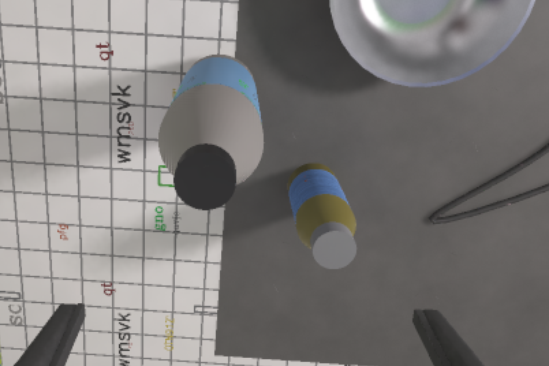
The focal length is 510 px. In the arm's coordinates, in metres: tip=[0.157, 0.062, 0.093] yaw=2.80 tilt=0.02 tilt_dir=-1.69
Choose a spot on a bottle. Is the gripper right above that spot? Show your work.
Bottle: pixel (212, 130)
Where the gripper would land: (242, 140)
Gap right in the image ≈ -0.016 m
Gap up in the image ≈ 0.008 m
Image right, in the arm's axes = (cos(yaw), sin(yaw)) = (cos(2.80), sin(2.80)) = (-0.942, 0.335)
Image up, in the arm's axes = (-sin(yaw), cos(yaw)) = (-0.335, -0.942)
Move = gap right × image right + gap up × image up = -0.016 × (-0.942, 0.335) + 0.008 × (-0.335, -0.942) = (0.012, -0.013) m
Goal = tip + move = (0.157, 0.062) + (0.012, -0.013) = (0.169, 0.049) m
Distance to move = √(0.012² + (-0.013)²) = 0.018 m
Lined up (within 0.02 m)? 0.018 < 0.02, so yes
